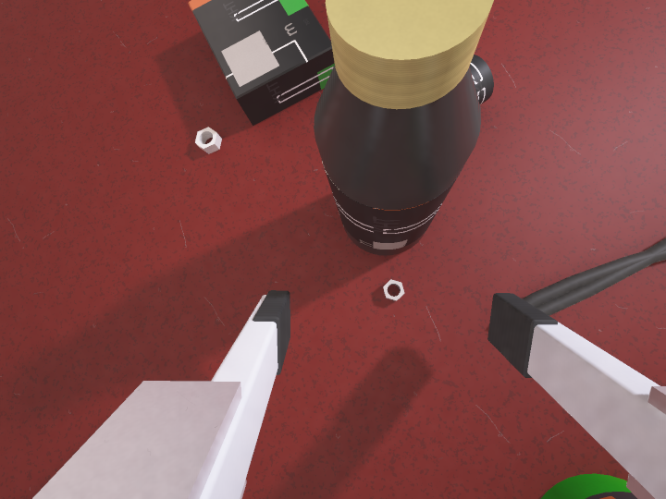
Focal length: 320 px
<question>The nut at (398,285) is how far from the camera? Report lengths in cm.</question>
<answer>16.1 cm.</answer>
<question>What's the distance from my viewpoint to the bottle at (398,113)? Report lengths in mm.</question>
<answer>69 mm.</answer>
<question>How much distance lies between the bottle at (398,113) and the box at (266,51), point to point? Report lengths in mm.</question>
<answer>145 mm.</answer>
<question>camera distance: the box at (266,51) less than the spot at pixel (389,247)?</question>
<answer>No.</answer>
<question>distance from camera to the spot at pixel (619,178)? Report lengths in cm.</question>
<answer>16.4 cm.</answer>
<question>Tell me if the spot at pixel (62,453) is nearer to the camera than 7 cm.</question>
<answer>No.</answer>
